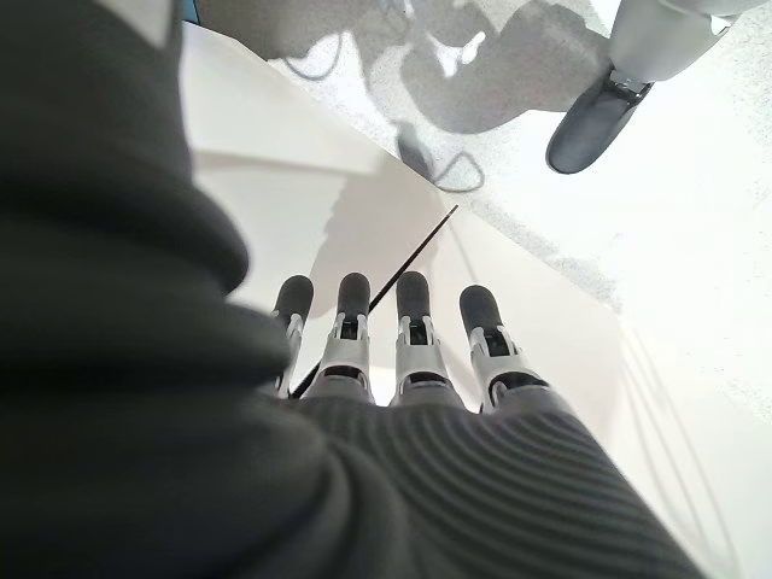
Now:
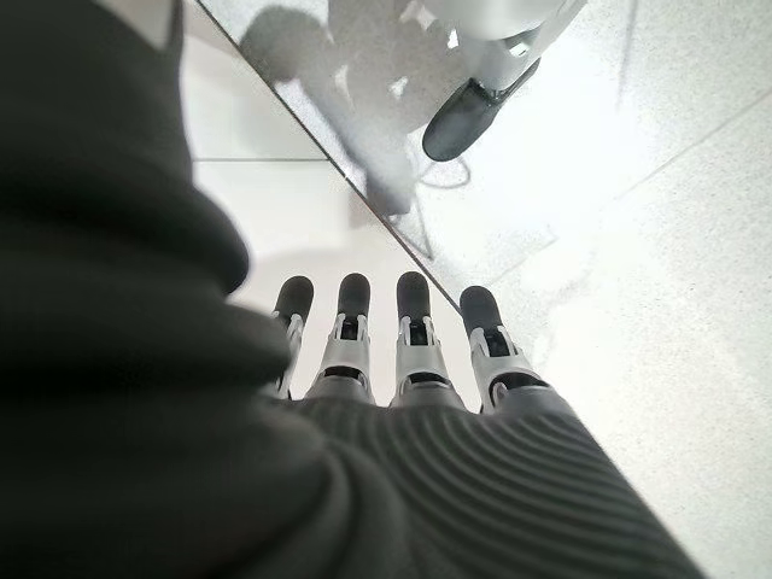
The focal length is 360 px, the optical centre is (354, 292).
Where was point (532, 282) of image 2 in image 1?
[709, 280]
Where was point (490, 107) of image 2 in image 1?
[629, 107]
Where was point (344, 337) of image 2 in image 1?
on the gripper
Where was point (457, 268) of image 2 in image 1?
[610, 280]
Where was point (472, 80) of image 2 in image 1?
[604, 82]
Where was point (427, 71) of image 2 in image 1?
[538, 85]
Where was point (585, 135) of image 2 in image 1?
[742, 109]
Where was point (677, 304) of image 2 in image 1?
out of view
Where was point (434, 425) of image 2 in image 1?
on the gripper
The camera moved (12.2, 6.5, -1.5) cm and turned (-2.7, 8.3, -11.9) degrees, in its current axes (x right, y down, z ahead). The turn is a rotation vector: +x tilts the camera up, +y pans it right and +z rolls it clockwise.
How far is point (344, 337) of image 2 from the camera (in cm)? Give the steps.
In image 1: it moves with the camera, so can't triangulate
Depth by eye: about 11.7 cm
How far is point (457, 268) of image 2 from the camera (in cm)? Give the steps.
In image 1: (610, 280)
Lens distortion: small
Corrected for the turn = (610, 280) rotated by (2.7, -8.3, 11.9) degrees = (538, 308)
Parallax in x = 538 - 457 = 81 px
Pixels from centre = 538 - 354 = 184 px
Depth = (focal length * move right - pixels from centre * move ahead) / parallax = (360 * 12.2 - 184 * (-1.5)) / 81 = (4392 - (-276)) / 81 = 4668 / 81 = 57.6 cm
